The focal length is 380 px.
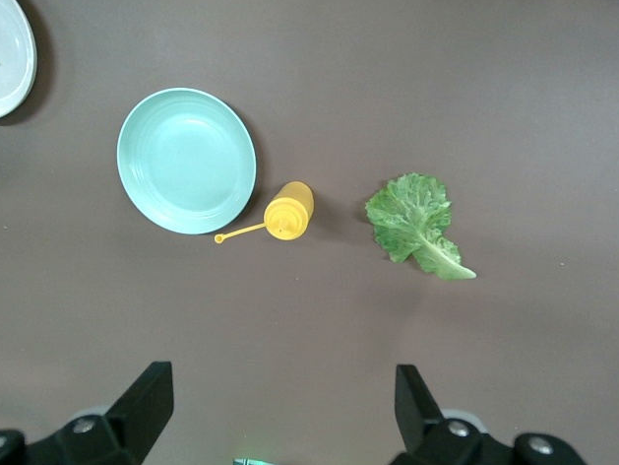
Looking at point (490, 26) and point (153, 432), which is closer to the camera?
point (153, 432)

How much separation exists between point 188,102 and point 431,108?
0.325 m

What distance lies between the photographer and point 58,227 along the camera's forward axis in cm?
59.7

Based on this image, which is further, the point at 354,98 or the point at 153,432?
the point at 354,98

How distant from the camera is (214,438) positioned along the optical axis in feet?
2.196

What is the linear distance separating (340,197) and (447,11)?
269 mm

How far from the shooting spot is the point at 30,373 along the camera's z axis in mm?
672

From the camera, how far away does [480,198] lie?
52.3 centimetres

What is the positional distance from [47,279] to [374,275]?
52.9cm

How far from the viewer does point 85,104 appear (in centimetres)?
54.4

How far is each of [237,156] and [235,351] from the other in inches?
12.34

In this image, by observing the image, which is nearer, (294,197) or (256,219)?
(294,197)

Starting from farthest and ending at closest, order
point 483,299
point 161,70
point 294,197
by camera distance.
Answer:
point 483,299, point 161,70, point 294,197

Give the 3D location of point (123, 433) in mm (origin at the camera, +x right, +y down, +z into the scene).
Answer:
(-56, 60, 113)

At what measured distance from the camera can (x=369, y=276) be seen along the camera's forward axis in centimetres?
56.7

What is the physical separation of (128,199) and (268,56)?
293 millimetres

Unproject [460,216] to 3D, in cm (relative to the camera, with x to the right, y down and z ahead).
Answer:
(21.1, -2.3, 53.2)

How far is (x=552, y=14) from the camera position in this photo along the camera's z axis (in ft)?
1.506

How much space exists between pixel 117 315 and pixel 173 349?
107mm

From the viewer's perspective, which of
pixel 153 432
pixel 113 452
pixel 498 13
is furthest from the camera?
pixel 498 13

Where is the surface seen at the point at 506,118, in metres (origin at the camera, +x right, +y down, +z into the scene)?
(0.258, -0.149, 0.494)

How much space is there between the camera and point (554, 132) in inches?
19.37

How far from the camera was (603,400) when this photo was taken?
1.901ft
